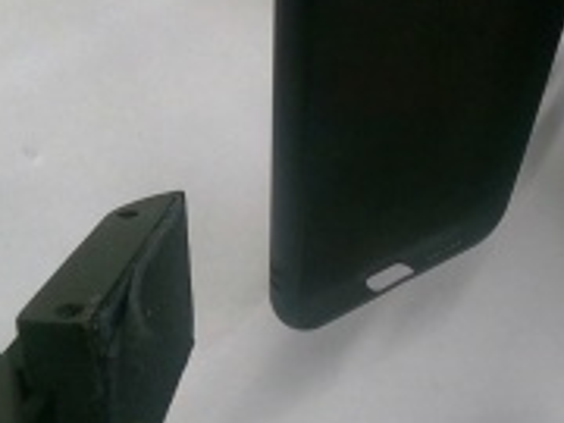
- distance camera to point (151, 42): 0.25m
- measured depth of point (261, 220): 0.23m
- lens-to-point (211, 7) distance: 0.28m
- more remote of point (214, 355) and point (499, 61): Point (214, 355)
- d(point (211, 7), point (499, 61)): 0.15m
- sensor-to-point (286, 145) distance: 0.14m
- depth of point (562, 292): 0.26m
